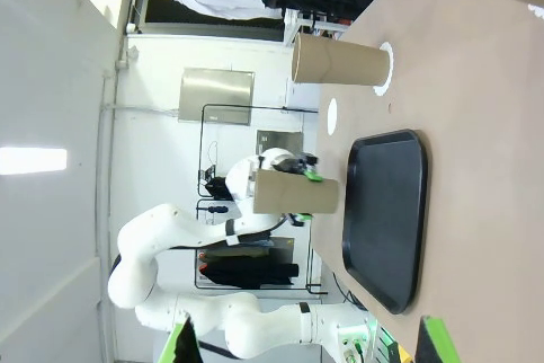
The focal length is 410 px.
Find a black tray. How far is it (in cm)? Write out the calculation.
Position in the image: (385, 192)
Endpoints: (378, 299), (390, 134)
Size in the image = √((390 - 378)² + (299 - 134)²) = 165 px
Real size ≈ 26.1 cm
Depth = focal length · real size / size in the image = 410 · 26.1 / 165 = 64.9 cm
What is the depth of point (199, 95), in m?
4.23
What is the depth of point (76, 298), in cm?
329.9
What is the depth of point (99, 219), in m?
3.87
